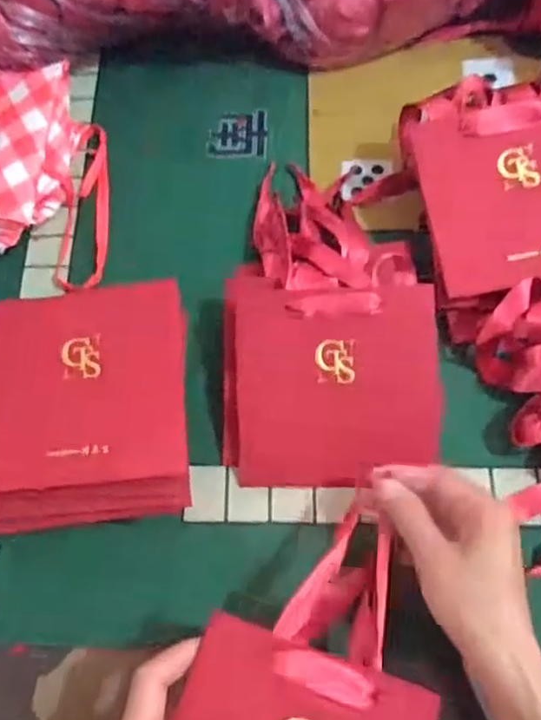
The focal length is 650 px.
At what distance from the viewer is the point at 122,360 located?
17.75 inches

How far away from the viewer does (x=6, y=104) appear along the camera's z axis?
21.37 inches

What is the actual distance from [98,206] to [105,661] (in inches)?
14.23

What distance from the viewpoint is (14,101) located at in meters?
0.54

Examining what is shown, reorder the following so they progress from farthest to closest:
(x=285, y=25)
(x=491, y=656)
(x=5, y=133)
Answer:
(x=285, y=25)
(x=5, y=133)
(x=491, y=656)

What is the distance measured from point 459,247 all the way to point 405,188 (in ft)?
0.31

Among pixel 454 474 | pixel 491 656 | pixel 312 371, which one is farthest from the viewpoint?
pixel 312 371

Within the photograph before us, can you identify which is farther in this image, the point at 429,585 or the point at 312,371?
the point at 312,371

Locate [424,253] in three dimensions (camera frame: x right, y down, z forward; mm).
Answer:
(120, -83, 522)

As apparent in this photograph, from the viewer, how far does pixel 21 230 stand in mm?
536

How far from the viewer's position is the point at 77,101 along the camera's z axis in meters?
0.60

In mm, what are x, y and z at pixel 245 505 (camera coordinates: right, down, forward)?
(-19, 105, 462)

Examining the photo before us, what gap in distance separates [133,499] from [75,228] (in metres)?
0.25

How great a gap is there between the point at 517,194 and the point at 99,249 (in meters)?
0.33

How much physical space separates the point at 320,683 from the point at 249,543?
4.77 inches

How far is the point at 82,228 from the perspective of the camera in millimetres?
560

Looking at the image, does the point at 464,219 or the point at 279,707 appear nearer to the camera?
the point at 279,707

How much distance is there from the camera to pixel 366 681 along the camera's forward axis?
363 mm

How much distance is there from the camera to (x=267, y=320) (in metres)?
0.46

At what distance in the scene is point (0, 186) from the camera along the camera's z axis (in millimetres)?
514

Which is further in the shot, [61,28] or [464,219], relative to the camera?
[61,28]

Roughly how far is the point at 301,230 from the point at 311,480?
0.642ft

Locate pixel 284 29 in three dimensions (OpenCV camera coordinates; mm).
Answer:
(11, -292, 589)
